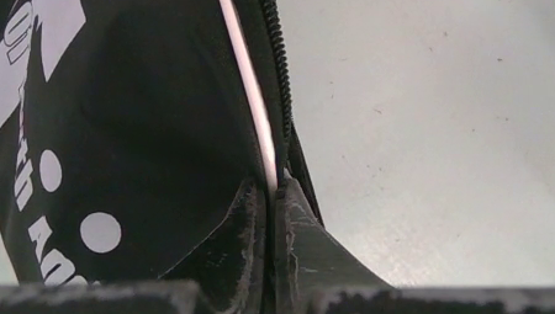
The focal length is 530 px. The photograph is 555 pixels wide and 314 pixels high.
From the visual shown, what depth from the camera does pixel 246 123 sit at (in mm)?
134

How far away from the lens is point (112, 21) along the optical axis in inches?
6.43

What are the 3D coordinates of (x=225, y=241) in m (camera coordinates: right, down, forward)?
(-0.010, 0.015, 0.098)

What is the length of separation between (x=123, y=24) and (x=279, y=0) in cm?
19.5

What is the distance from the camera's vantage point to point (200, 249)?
0.10 meters

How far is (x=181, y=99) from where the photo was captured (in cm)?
15.3

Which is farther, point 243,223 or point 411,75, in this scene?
point 411,75

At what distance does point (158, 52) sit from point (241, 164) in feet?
0.14

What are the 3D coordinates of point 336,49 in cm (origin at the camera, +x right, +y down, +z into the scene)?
(3.9, -7.1, 34.9)

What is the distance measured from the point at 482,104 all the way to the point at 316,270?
0.33 metres

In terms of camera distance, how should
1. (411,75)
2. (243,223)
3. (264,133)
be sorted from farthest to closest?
(411,75)
(264,133)
(243,223)

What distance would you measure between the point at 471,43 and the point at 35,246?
0.31 m

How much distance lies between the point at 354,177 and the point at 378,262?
2.32 inches

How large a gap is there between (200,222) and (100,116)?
50 millimetres

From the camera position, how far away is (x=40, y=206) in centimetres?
19.1

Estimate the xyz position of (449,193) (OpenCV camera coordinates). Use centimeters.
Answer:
(11.9, 2.5, 36.8)

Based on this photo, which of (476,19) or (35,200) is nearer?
(35,200)

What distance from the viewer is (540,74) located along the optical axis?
385mm

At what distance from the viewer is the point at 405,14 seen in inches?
14.15

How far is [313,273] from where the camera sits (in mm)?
83

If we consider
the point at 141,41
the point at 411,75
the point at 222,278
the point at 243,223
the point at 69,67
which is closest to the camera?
the point at 222,278

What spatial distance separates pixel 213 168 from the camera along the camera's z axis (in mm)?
151

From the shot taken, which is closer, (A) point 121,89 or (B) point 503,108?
(A) point 121,89
